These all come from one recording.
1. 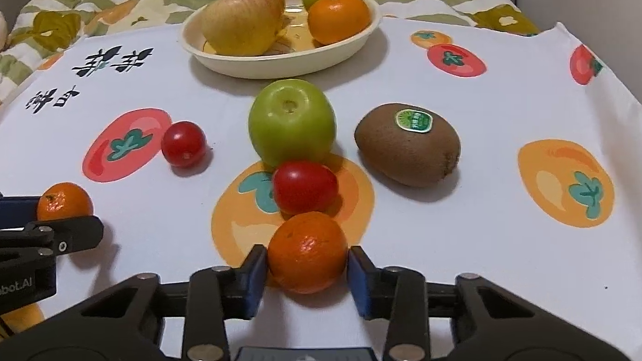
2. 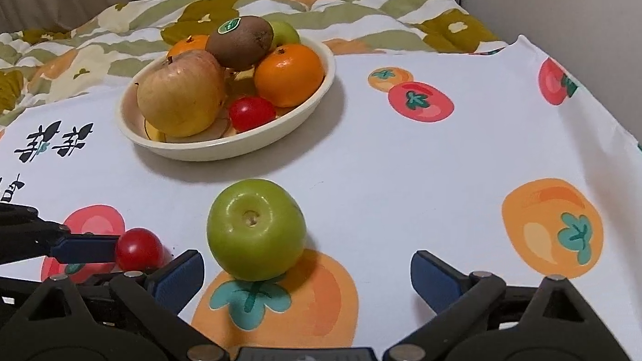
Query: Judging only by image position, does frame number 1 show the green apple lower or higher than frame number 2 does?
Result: higher
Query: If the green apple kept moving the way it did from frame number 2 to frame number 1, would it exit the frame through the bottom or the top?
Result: the top
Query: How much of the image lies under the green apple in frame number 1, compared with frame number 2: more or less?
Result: more
